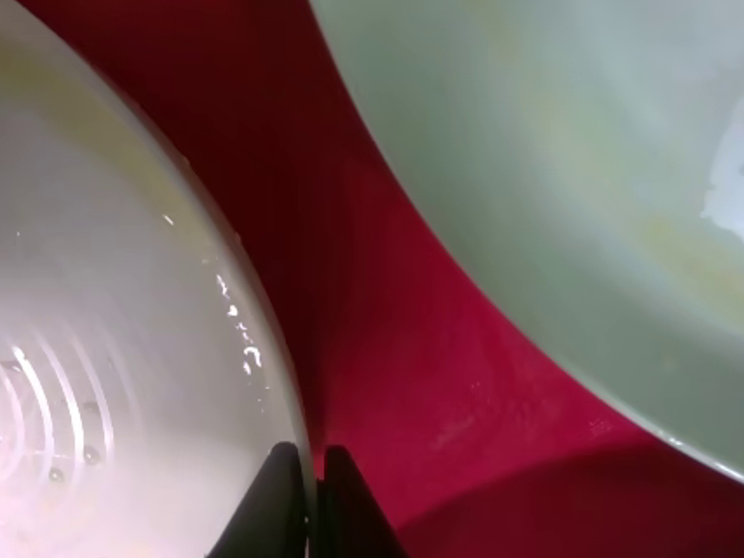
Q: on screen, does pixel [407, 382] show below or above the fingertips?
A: above
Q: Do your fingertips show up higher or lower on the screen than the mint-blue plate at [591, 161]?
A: lower
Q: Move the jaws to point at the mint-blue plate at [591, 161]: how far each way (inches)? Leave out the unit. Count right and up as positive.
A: (1.4, 2.1)
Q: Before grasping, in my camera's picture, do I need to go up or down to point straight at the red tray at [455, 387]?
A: up
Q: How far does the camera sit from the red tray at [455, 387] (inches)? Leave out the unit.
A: 3.7
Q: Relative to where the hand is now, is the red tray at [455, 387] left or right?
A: right
